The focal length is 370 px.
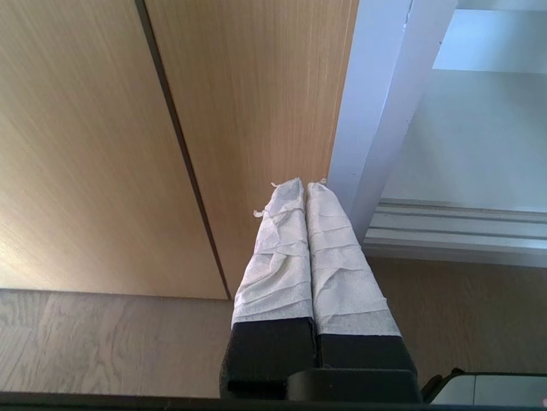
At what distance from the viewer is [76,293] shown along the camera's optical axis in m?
0.801

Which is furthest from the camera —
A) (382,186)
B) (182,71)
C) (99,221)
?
(382,186)

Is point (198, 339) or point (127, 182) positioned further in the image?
point (198, 339)

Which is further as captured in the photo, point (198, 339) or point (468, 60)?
point (468, 60)

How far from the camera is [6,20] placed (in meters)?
0.281

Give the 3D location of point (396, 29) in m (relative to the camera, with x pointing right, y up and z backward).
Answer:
(0.125, 0.179, -0.381)

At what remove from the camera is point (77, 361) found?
2.369 feet

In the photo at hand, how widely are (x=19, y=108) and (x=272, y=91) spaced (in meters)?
0.249

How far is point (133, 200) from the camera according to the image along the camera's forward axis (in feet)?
1.559

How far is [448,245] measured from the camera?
800 mm

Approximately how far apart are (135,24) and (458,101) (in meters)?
0.977

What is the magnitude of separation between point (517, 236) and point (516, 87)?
504 mm

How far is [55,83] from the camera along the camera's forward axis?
0.328 metres

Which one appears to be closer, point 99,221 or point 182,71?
point 182,71

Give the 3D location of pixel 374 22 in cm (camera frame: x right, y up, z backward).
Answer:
(10.1, 18.3, -37.5)

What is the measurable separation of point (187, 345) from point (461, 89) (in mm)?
979

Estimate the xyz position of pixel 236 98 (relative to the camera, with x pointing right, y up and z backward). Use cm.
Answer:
(-3.3, 9.5, -33.2)

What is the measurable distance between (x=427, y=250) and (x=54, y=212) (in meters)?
0.720

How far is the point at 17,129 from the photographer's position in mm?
380

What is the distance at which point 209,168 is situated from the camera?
1.363 feet

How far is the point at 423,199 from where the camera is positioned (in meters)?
0.851

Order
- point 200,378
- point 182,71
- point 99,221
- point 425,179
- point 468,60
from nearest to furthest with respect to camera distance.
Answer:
point 182,71, point 99,221, point 200,378, point 425,179, point 468,60

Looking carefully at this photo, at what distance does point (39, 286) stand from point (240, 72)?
2.348 ft
